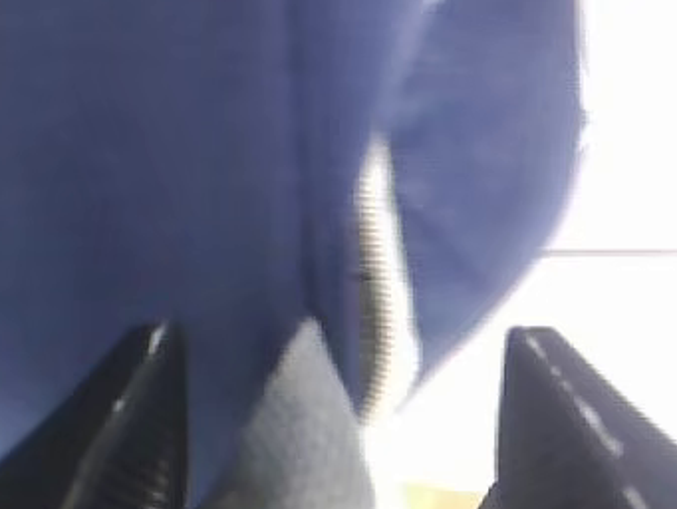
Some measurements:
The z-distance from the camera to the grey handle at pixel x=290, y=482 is twelve centimetres.
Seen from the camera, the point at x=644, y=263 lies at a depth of ninety centimetres.
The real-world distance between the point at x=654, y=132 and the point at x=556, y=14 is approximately sixty-nine centimetres.
